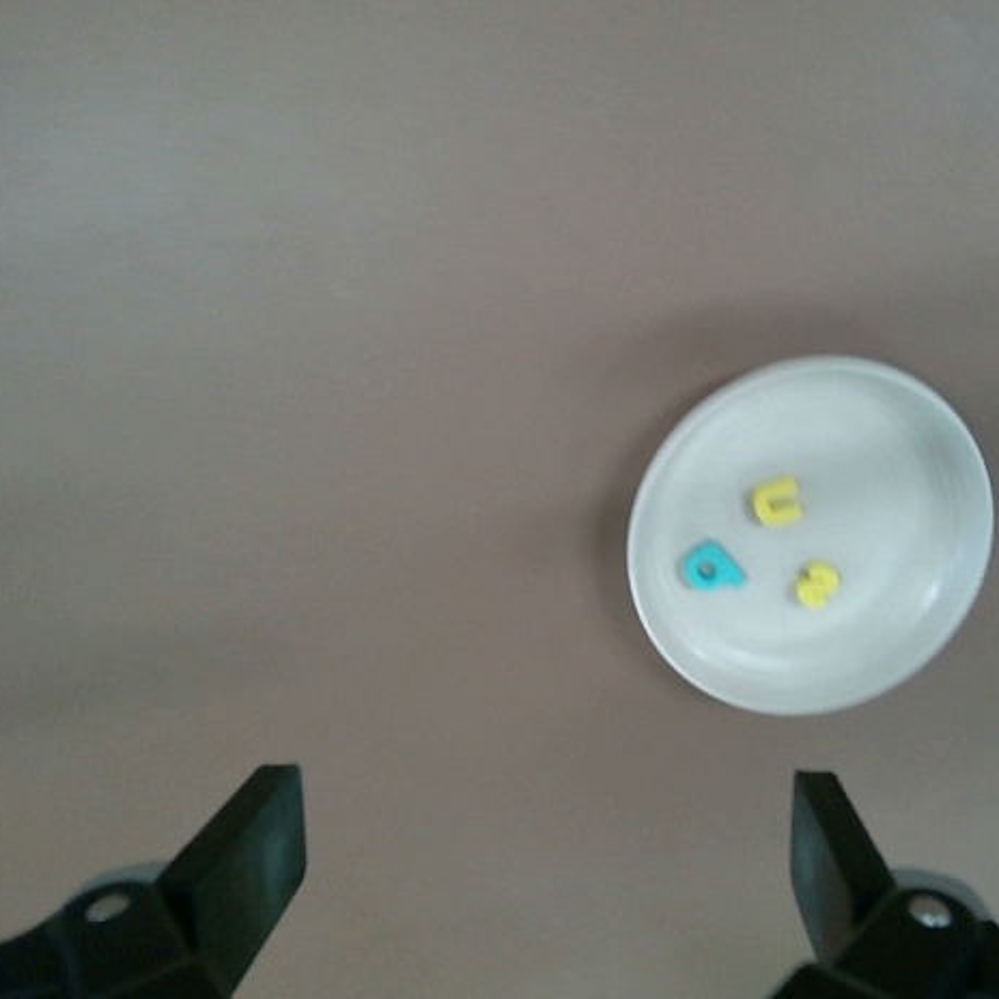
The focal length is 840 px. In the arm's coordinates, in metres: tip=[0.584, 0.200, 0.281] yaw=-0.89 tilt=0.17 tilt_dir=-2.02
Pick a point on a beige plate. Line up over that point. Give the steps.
Beige plate: at (929, 614)
Going straight down, the gripper lands at: (544, 455)
Offset right in the image ≈ 0.213 m
Offset up in the image ≈ -0.096 m
Image right, in the arm's axes = (cos(yaw), sin(yaw)) = (cos(-0.89), sin(-0.89)) = (0.629, -0.777)
Image up, in the arm's axes = (-sin(yaw), cos(yaw)) = (0.777, 0.629)
Move = offset right × image right + offset up × image up = 0.213 × (0.629, -0.777) + (-0.096) × (0.777, 0.629) = (0.059, -0.226) m
New position = tip + move = (0.584, 0.200) + (0.059, -0.226) = (0.643, -0.026) m
Length of the move = √(0.059² + (-0.226)²) = 0.234 m
Lined up before the move (within 0.02 m)? 0.234 ≥ 0.02, so no
